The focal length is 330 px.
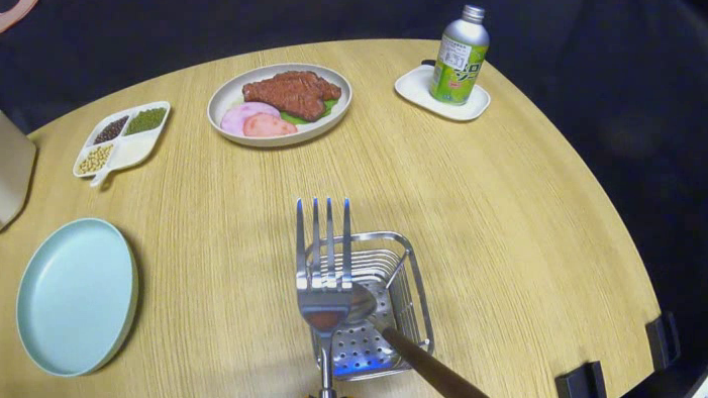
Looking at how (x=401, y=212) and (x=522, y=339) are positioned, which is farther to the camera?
(x=401, y=212)

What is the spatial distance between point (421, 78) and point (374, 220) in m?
0.328

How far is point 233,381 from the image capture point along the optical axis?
9.54 inches

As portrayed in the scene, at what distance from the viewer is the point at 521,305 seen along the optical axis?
30.3 centimetres

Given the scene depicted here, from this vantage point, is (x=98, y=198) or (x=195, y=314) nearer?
(x=195, y=314)

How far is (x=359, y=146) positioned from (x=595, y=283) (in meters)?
0.359

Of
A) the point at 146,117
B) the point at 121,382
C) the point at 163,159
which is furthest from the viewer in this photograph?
the point at 146,117

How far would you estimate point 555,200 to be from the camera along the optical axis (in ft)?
1.281

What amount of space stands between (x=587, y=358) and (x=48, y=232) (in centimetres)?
74.7

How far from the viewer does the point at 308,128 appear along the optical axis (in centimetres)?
43.2

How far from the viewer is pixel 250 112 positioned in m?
0.437

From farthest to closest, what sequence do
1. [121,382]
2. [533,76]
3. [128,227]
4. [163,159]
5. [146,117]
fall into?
1. [533,76]
2. [146,117]
3. [163,159]
4. [128,227]
5. [121,382]

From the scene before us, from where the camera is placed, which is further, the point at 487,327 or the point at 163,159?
the point at 163,159

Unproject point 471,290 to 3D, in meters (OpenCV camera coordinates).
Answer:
(0.121, 0.101, 0.311)

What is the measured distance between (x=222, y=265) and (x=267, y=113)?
0.809 feet

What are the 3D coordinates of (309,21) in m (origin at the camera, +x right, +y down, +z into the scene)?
(-0.082, -0.447, 0.613)

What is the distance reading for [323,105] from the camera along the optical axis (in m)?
0.443

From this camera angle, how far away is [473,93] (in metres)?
0.509

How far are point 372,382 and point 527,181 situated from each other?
0.344m

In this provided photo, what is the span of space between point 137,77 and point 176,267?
23.54 inches

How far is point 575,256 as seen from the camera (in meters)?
0.342

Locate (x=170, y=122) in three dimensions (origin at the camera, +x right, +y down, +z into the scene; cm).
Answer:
(-28.8, -15.8, 46.8)

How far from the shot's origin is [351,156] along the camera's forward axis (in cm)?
40.9
